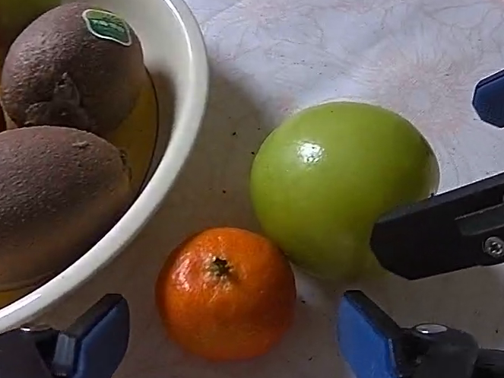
Query: For a vector drawn from the green apple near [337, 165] to the small orange near [227, 288] in image coordinates, does its horizontal component point left or right?
Result: left
Query: With the camera turned upside down around its lens axis, which side of the small orange near [227, 288] would the green apple be on, right or left?
Result: left
Query: Scanning upward from the bottom edge of the image, which of the small orange near [227, 288] or the green apple do you hit first?
Result: the small orange
